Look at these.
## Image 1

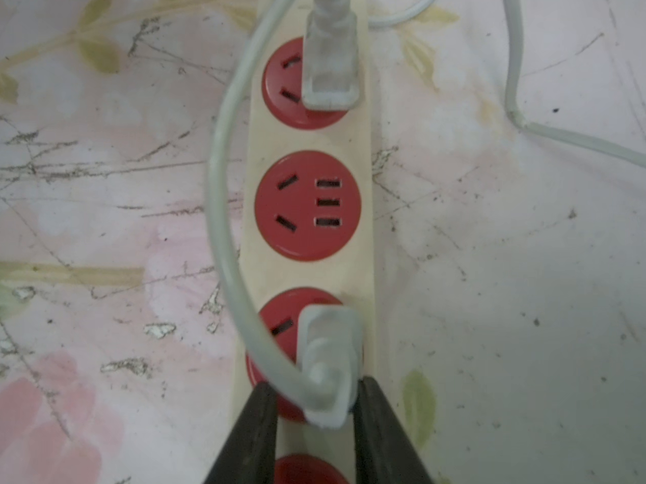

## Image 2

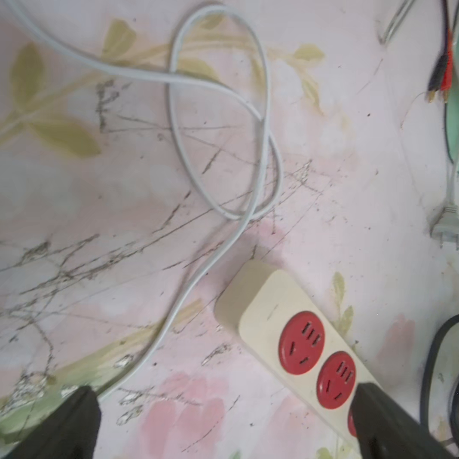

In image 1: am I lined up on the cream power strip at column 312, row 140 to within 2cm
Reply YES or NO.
NO

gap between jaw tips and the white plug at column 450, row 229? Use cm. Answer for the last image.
The distance separating the white plug at column 450, row 229 from the fingertips is 29.4cm.

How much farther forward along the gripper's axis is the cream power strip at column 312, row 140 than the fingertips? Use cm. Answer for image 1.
The approach-axis offset between the TCP and the cream power strip at column 312, row 140 is 6.0cm.

